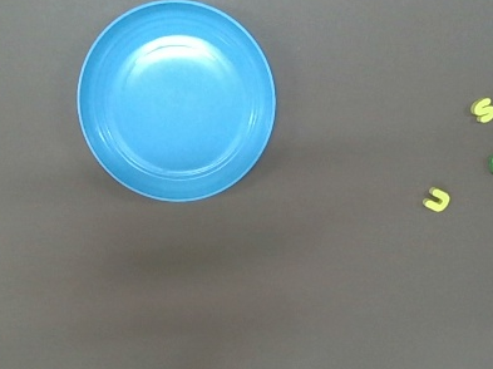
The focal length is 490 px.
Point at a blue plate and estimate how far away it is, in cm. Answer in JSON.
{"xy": [174, 94], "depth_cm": 50.0}
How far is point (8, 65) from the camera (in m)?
0.490
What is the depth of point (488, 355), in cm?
62.2
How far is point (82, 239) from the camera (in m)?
0.553
